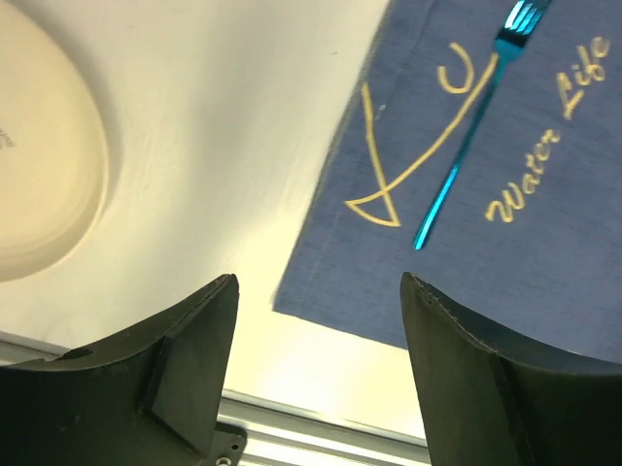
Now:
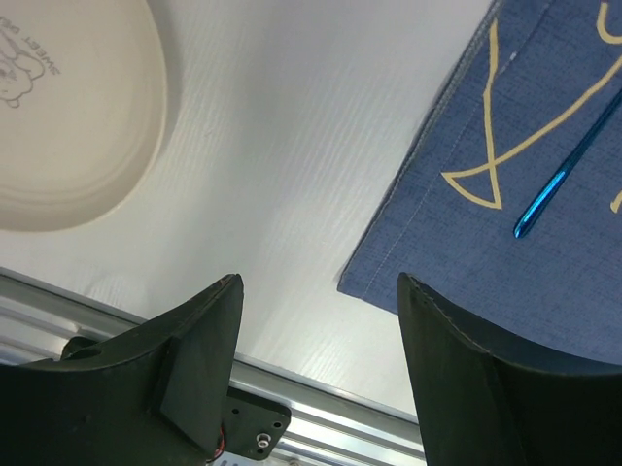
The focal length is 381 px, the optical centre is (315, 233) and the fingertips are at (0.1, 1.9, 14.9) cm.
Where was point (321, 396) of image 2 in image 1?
[274, 415]
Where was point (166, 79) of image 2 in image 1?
[106, 143]
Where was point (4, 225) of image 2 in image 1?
out of view
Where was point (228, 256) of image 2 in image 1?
[178, 288]
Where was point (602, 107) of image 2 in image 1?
[459, 140]
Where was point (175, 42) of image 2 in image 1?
[113, 113]
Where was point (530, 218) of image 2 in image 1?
[425, 232]
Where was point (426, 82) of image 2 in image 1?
[320, 131]
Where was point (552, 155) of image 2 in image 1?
[431, 179]
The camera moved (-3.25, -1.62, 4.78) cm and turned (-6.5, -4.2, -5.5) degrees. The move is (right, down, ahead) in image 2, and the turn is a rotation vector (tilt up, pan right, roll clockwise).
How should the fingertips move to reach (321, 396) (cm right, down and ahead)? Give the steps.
Match in image 1: (274, 415)
Lens distortion: small
Without the rotation = (274, 415) rotated by (6.5, 4.2, 5.5) degrees = (289, 360)
Disparity in y = 360 - 396 = -36 px
Pixels from centre = 360 - 233 = 127 px
Depth = (focal length * move down - pixels from centre * move ahead) / disparity = (381 * (-1.62) - 127 * 4.78) / (-36) = (-617.22 - 607.06) / (-36) = -1224.28 / (-36) = 34.0 cm
Right of the camera = (x - centre x) * depth / focal length = (321 - 315) * 34.0 / 381 = 0.5 cm
Down from the camera = (y - centre y) * depth / focal length = (396 - 233) * 34.0 / 381 = 14.5 cm
From the fingertips = (right, down, depth) - fingertips = (0.5, 14.5, 34.0) - (0.1, 1.9, 14.9) = (0.4, 12.6, 19.1) cm
Is that point where the fingertips would close? no
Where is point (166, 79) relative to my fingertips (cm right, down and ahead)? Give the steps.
Match in image 1: (106, 143)
Lens distortion: small, but the shift is too small to rely on once the turn is undone
Depth by eye: about 22.5 cm
Right of the camera = (x - centre x) * depth / focal length = (166 - 315) * 22.5 / 381 = -8.8 cm
Down from the camera = (y - centre y) * depth / focal length = (79 - 233) * 22.5 / 381 = -9.1 cm
From the fingertips = (right, down, depth) - fingertips = (-8.8, -9.1, 22.5) - (0.1, 1.9, 14.9) = (-8.9, -11.0, 7.6) cm
Is that point where the fingertips would close? no
